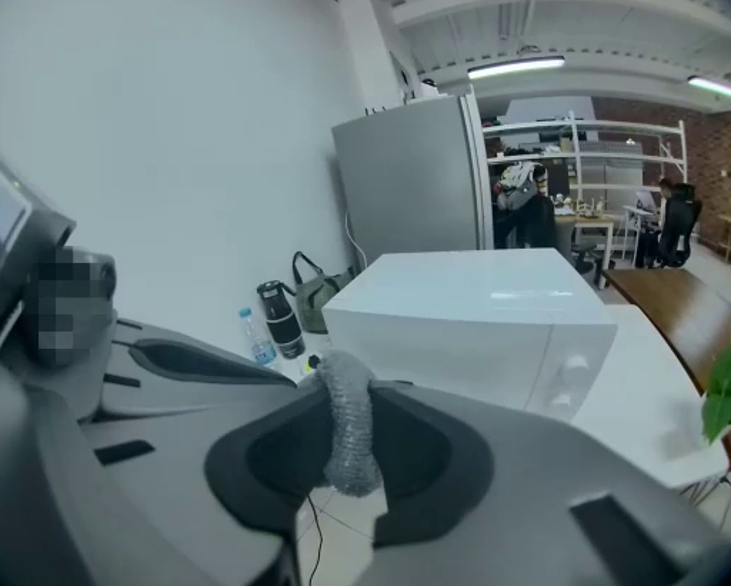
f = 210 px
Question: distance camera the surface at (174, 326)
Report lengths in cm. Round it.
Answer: Looks like 41 centimeters.

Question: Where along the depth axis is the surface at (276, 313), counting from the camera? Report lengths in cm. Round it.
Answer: The depth is 59 centimeters.

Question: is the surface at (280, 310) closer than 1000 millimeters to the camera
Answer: yes

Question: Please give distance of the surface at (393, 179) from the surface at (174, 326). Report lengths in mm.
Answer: 827 millimeters

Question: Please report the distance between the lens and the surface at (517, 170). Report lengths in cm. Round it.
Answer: Looks like 119 centimeters.

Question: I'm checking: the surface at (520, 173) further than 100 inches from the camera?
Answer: no

